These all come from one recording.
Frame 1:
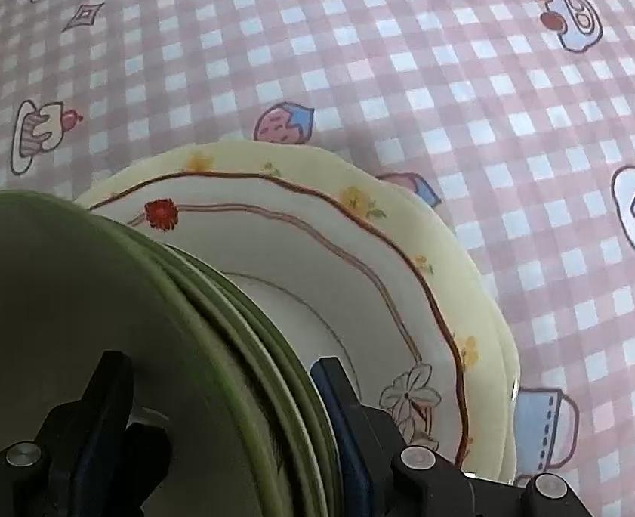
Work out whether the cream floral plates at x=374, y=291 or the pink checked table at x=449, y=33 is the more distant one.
the pink checked table
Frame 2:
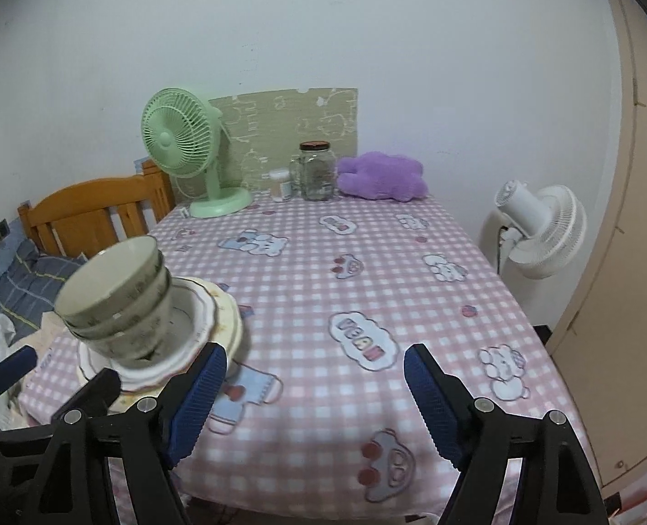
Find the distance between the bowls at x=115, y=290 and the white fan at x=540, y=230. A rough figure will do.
83 centimeters
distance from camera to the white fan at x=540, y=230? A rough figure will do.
57 centimeters
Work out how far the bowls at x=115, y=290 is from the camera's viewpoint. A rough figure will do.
17 centimeters
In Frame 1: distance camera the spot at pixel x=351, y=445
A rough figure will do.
9 centimeters
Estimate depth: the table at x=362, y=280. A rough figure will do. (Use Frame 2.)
39 centimeters
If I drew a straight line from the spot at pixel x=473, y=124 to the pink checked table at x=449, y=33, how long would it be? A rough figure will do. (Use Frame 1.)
6 centimeters
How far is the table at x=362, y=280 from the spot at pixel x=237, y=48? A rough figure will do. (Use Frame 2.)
66 centimeters
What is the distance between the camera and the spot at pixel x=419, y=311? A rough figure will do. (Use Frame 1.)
14 centimeters
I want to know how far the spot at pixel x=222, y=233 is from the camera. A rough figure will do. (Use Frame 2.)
54 centimeters
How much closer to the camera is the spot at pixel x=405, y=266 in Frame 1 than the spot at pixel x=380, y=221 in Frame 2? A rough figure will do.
41 centimeters
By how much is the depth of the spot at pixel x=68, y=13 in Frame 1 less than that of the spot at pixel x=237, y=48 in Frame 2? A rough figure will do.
29 centimeters
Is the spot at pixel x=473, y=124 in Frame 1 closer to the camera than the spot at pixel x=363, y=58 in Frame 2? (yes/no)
yes
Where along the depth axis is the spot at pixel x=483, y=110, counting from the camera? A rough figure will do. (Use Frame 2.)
61 centimeters
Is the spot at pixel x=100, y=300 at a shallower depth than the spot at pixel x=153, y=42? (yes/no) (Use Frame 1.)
yes
